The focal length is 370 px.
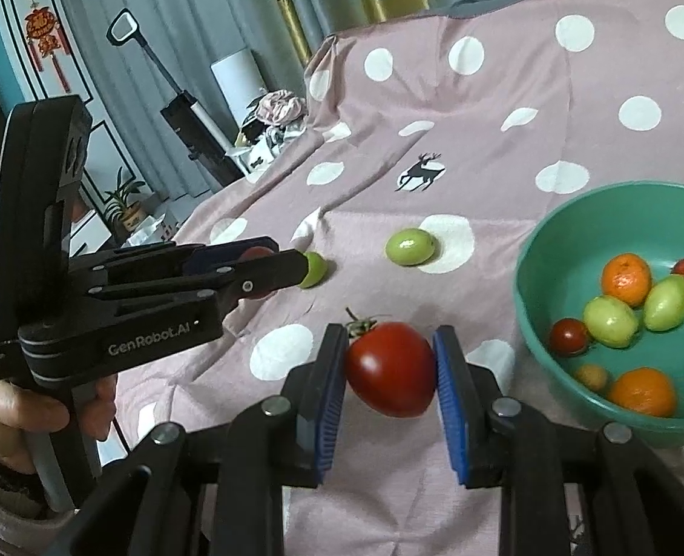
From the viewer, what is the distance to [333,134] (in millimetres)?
744

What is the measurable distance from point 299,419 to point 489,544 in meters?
0.171

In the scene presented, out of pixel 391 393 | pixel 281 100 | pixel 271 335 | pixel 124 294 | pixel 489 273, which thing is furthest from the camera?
pixel 281 100

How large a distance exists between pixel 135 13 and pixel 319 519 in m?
2.115

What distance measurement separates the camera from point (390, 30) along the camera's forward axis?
0.619m

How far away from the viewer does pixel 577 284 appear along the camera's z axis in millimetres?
257

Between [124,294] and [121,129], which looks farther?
[121,129]

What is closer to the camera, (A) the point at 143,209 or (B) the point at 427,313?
(B) the point at 427,313

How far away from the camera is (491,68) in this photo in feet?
1.730

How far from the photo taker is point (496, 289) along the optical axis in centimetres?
29.7

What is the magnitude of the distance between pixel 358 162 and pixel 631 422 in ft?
1.844

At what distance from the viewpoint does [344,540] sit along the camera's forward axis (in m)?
0.183

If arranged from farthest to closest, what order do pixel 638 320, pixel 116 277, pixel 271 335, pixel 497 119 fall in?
pixel 497 119, pixel 271 335, pixel 638 320, pixel 116 277

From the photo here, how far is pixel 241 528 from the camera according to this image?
5.1 centimetres

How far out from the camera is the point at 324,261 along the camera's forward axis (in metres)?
0.419

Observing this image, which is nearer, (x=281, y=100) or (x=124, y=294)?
(x=124, y=294)

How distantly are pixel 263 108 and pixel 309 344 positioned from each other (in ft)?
2.450

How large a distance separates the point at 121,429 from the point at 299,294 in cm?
28.0

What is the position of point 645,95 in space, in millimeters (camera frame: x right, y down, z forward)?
(439, -262, 357)

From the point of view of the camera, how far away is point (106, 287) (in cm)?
14.0

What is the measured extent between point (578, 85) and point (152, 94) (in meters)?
2.130

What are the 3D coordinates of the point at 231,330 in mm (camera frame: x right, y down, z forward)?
(-118, 57, 382)

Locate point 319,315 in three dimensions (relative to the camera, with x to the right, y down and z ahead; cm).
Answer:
(-2.3, 3.9, 38.0)
